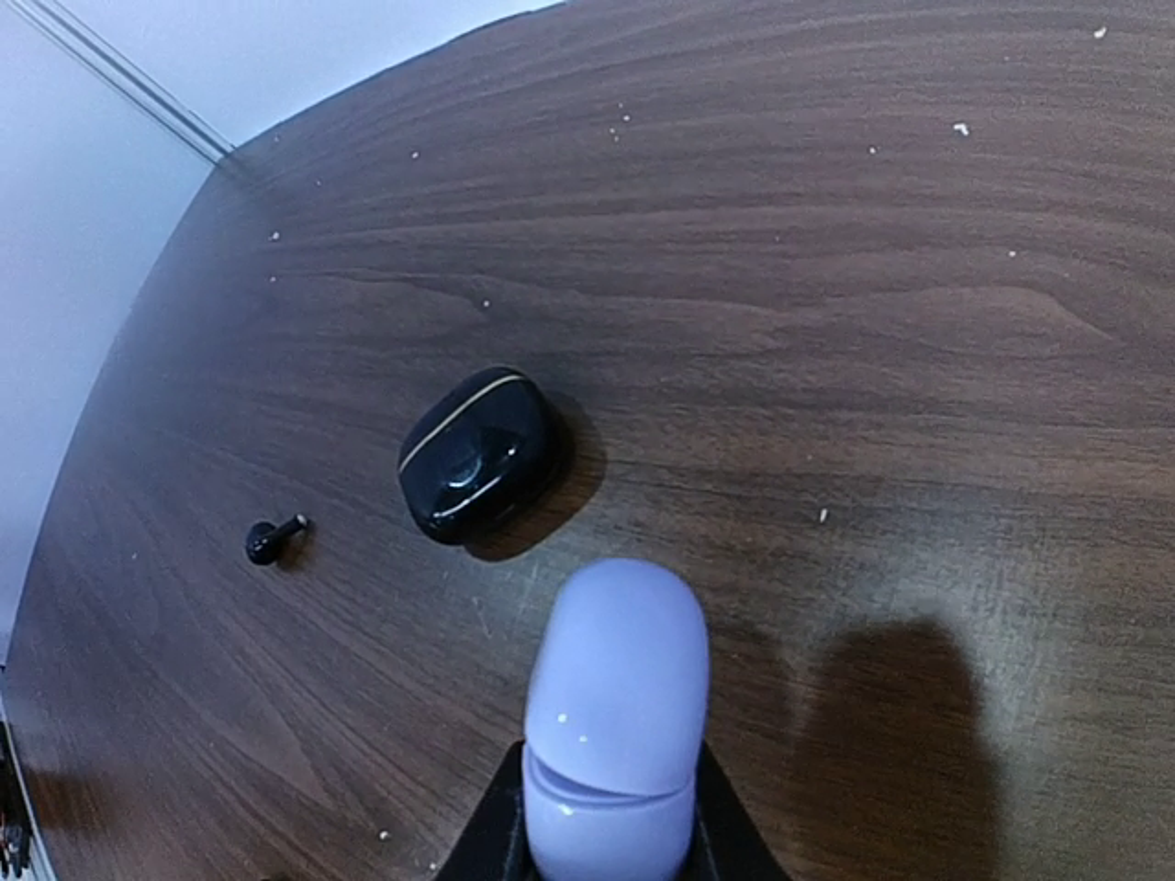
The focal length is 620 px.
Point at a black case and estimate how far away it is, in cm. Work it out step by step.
Position in the image: (474, 457)
Opposite edges: (407, 503), (549, 404)
Size in pixels = sqrt((549 - 407)^2 + (503 - 404)^2) = 173 px
True size: about 5.2 cm
Depth = focal length * true size / size in pixels = 620 * 5.2 / 173 = 18.6 cm
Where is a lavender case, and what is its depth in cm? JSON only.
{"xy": [615, 718], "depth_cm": 6.5}
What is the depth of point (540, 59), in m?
0.30
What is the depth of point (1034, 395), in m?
0.12
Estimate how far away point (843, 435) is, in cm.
14.7
